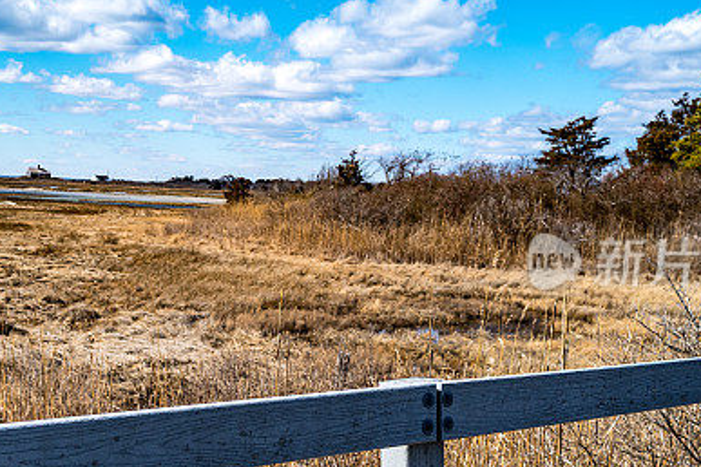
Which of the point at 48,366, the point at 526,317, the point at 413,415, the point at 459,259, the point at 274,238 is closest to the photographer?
the point at 413,415

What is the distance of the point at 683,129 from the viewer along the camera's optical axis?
118 ft

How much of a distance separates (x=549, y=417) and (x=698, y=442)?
2409mm

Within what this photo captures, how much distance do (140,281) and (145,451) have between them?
18.3m

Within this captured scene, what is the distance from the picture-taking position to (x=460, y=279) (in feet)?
65.0

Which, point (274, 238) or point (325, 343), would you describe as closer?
point (325, 343)

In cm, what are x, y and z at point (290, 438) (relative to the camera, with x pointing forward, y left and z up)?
(216, 14, -49)

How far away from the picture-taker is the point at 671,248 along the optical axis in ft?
75.5

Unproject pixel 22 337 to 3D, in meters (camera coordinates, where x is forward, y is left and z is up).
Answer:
(13.01, 4.88, -1.56)

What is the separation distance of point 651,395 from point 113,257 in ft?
77.5

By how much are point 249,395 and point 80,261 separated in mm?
17793

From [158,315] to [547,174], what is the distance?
14638mm

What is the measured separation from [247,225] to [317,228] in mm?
4554

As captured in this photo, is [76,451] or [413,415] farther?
[413,415]

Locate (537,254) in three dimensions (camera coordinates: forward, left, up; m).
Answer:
(23.11, -4.43, -0.53)

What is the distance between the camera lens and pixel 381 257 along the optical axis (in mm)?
23361

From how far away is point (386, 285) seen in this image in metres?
18.8

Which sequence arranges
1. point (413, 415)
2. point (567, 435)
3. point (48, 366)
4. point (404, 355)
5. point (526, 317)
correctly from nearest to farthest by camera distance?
point (413, 415)
point (567, 435)
point (48, 366)
point (404, 355)
point (526, 317)

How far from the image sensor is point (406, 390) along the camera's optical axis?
7.78 feet

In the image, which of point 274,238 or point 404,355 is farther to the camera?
point 274,238

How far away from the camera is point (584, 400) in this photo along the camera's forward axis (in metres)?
2.88

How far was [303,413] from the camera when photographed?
2.18 m

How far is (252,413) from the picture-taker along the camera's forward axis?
2098 millimetres
